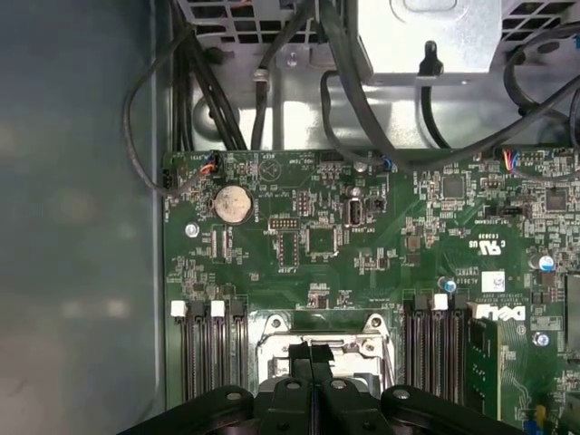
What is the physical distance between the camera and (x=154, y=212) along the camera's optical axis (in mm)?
195

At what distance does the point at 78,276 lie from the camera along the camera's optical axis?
12.7cm

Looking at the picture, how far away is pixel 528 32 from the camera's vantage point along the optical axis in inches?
7.73

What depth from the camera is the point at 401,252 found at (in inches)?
7.98

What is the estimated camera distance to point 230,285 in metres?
0.20

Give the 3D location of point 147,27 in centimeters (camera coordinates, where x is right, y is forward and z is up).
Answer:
(-7.3, 18.2, 10.0)

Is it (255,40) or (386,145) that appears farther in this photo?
(255,40)

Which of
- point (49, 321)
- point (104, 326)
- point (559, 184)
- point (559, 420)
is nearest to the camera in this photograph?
point (49, 321)

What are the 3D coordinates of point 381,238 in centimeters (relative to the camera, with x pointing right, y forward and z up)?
(5.2, 20.3, -1.0)

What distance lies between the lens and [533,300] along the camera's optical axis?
0.658 feet

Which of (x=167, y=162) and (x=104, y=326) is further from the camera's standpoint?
(x=167, y=162)

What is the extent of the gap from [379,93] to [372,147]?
0.123 feet

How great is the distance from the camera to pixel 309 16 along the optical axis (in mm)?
174

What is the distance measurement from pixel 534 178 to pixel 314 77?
0.14 m

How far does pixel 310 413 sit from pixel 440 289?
0.13 meters

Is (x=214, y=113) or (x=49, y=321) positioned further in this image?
(x=214, y=113)

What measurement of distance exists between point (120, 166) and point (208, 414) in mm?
112

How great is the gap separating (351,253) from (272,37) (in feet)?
0.42

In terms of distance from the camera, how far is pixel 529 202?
0.662ft

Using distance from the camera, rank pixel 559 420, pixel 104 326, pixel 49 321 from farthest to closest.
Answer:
pixel 559 420
pixel 104 326
pixel 49 321

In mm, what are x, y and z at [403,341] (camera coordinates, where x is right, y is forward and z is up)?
(64, 202, -68)

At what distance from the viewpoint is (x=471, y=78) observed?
0.12m

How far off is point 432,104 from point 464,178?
1.96 inches
